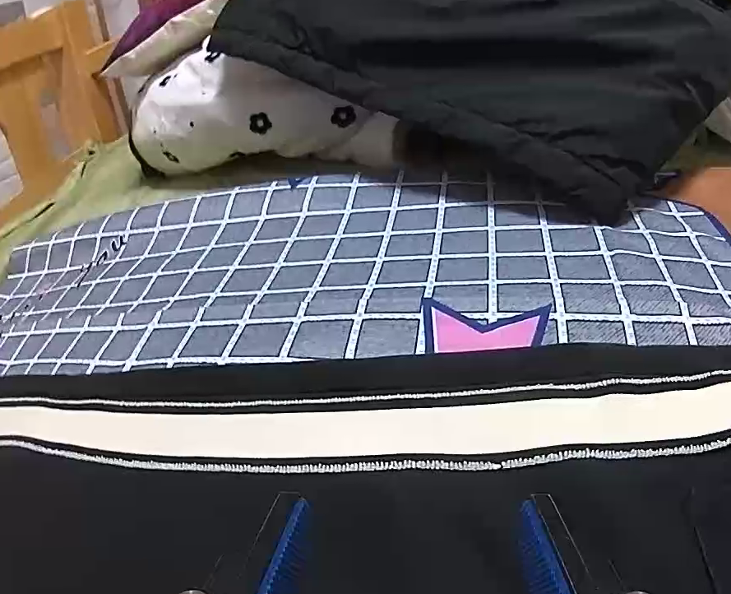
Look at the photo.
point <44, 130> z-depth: 86 cm
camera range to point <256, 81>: 53 cm
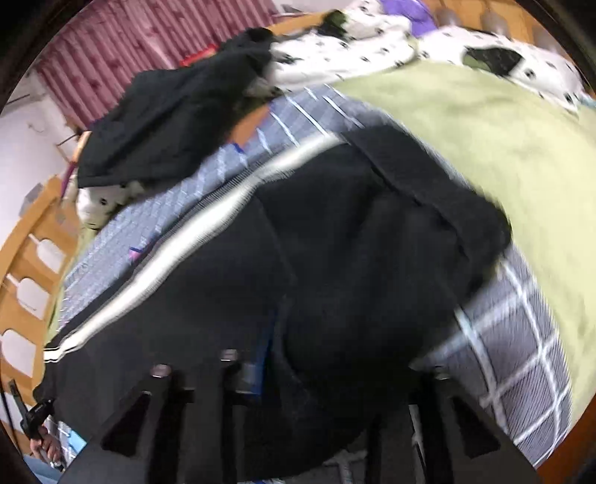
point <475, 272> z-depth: 10 cm
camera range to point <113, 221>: 46 cm
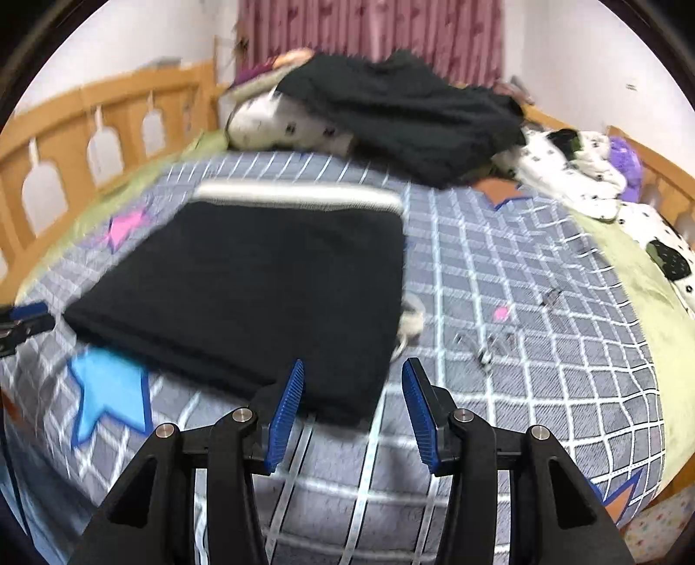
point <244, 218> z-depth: 27 cm
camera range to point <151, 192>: 48 cm
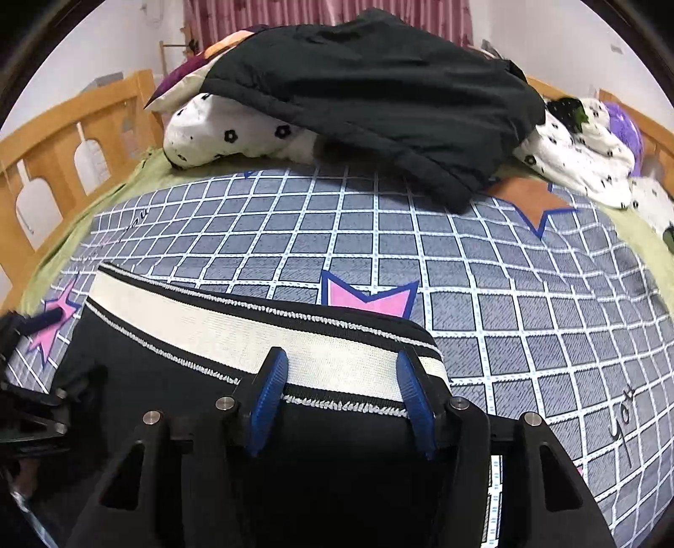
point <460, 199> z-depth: 26 cm
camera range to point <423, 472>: 8 cm
